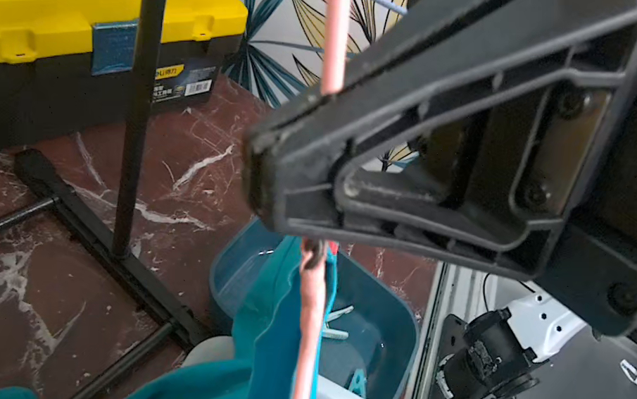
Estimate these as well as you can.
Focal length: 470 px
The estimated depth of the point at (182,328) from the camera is 19 inches.
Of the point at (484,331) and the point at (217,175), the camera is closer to the point at (484,331).
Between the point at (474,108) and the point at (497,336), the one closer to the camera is the point at (474,108).
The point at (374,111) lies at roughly 3 inches from the camera.
